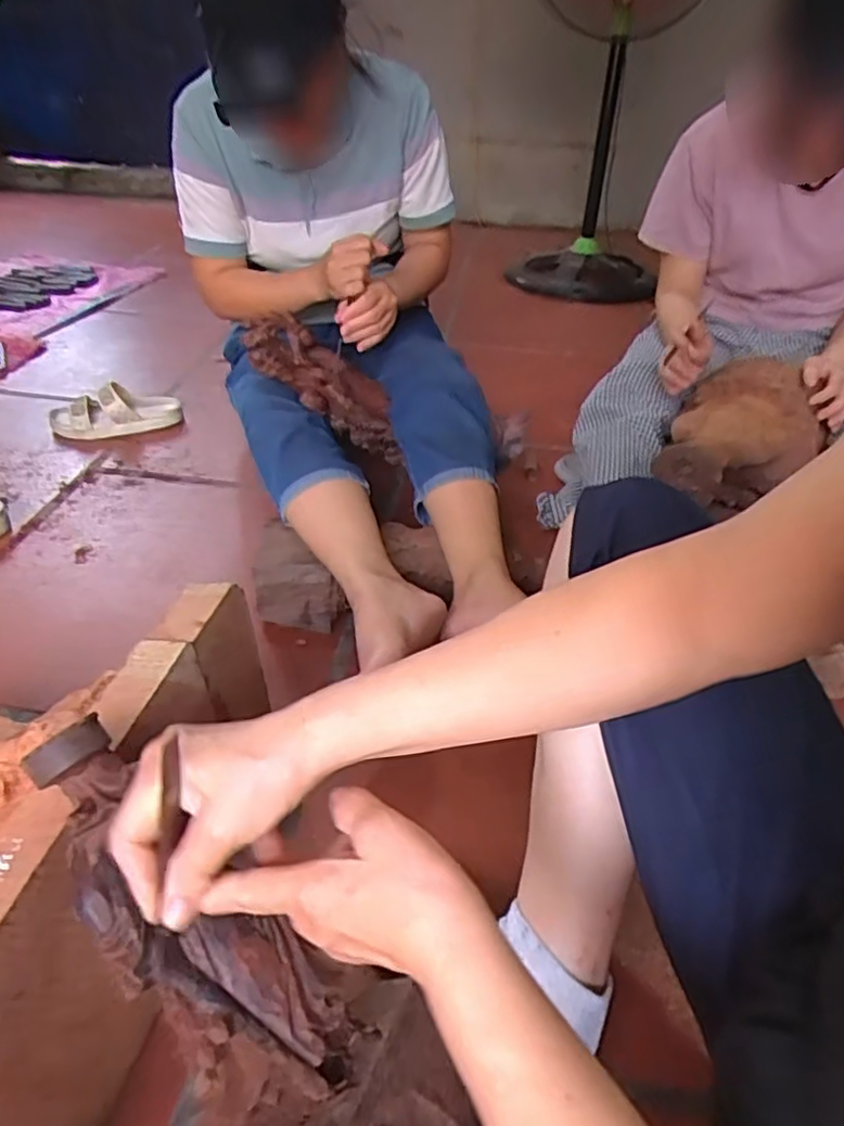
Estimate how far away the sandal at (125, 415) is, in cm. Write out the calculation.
Edges: (49, 423), (180, 402)
Actual size ≈ 24.0 cm
Size in pixels = sqrt((180 - 49)^2 + (423 - 402)^2) = 133 px
Focal length ≈ 720 px
Distance = focal length * actual size / size in pixels = 720 * 24.0 / 133 = 129.9 cm
